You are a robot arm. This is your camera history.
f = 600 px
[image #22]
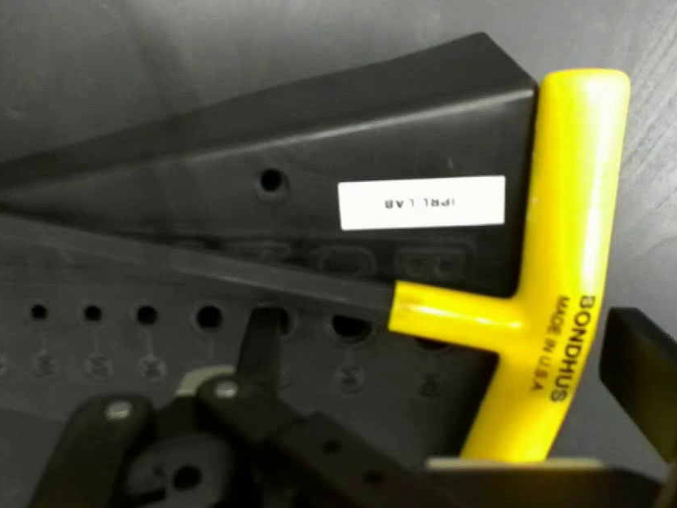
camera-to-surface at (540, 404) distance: 144 millimetres
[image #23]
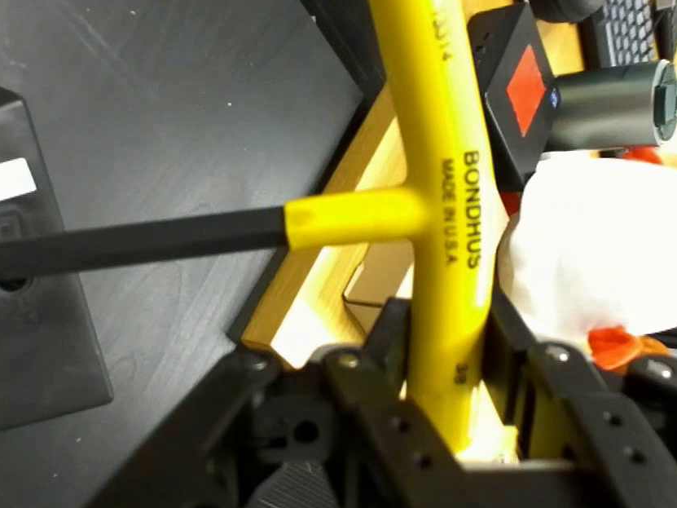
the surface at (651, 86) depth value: 543 millimetres
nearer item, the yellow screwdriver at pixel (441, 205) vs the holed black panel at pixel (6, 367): the yellow screwdriver
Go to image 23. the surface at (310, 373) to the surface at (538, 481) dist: 48 millimetres
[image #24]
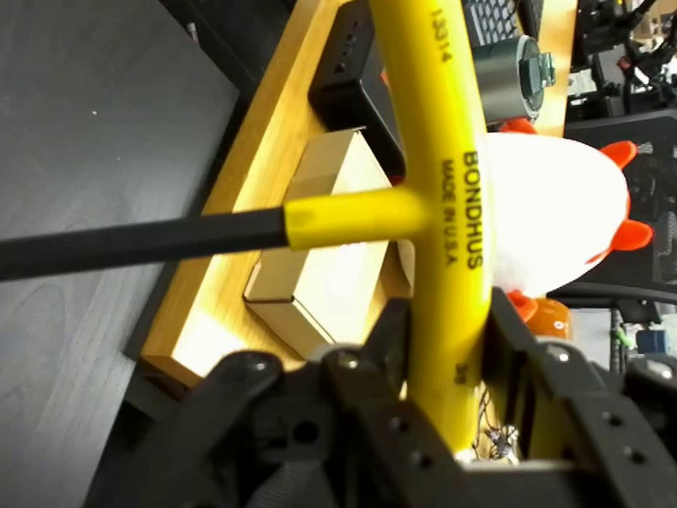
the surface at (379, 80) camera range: 491 millimetres
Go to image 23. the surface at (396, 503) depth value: 83 millimetres
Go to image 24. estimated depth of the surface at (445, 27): 127 millimetres
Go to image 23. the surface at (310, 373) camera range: 121 millimetres
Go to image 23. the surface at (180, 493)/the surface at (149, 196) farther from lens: the surface at (149, 196)
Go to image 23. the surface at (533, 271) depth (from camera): 533 millimetres
